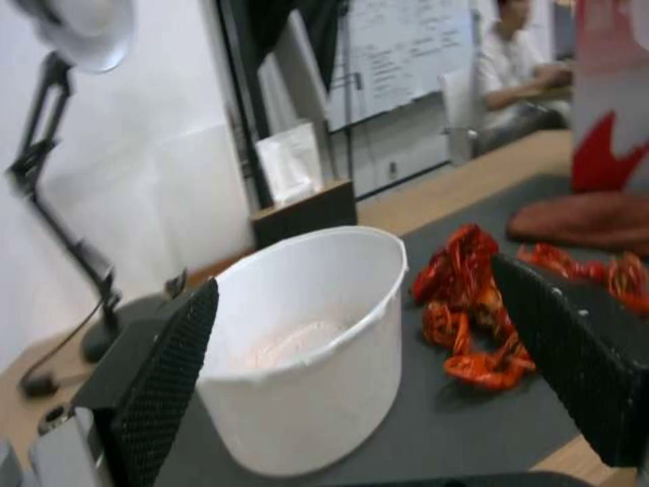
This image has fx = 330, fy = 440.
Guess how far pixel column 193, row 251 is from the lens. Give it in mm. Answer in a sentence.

From the viewpoint of this photo, pixel column 193, row 251 is 760 mm away.

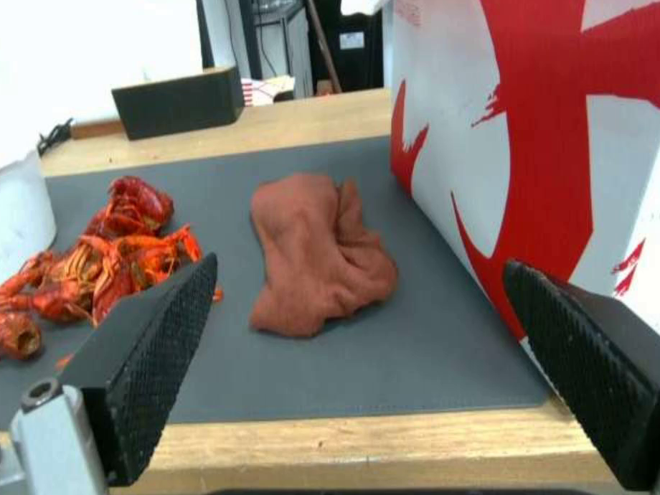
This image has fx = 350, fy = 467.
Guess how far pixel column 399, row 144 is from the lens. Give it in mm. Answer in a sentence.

From the viewpoint of this photo, pixel column 399, row 144 is 389 mm away.

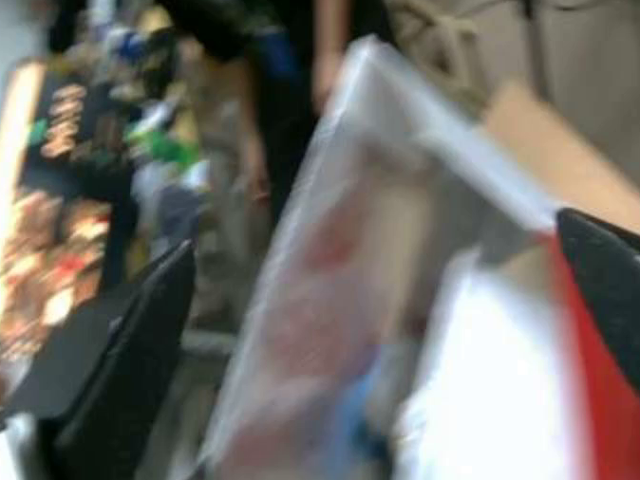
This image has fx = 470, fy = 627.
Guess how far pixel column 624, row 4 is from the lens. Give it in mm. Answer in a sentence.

From the viewpoint of this photo, pixel column 624, row 4 is 1277 mm away.

